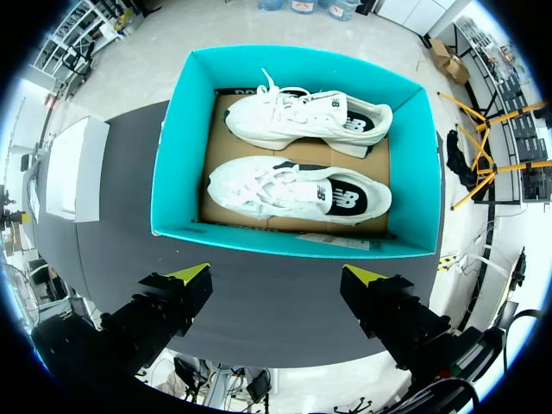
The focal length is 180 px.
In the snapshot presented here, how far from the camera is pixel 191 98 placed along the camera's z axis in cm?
23.6

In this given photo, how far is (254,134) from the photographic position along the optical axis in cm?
29.5

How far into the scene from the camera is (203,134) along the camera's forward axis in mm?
310

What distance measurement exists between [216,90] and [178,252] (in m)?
0.356

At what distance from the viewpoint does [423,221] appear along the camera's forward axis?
0.752 feet

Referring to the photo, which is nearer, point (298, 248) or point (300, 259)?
point (298, 248)

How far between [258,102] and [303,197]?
0.577 feet

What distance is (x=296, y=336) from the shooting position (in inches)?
13.91

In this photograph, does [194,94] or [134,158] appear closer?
[194,94]

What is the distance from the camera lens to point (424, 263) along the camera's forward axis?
1.166 feet

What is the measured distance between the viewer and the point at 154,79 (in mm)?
388

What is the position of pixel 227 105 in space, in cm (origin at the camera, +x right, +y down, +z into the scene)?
(-10.6, -20.5, 33.4)

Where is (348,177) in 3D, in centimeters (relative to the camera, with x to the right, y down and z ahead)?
(11.5, -4.3, 28.2)

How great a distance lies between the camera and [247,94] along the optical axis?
0.334 metres

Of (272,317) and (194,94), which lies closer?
(194,94)

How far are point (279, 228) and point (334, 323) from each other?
27.5 cm

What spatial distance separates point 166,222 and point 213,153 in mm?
171

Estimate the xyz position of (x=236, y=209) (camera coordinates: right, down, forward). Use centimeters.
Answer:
(-6.6, 0.9, 29.2)

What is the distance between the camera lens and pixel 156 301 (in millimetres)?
59

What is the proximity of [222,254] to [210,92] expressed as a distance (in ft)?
1.080

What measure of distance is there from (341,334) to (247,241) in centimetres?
37.1
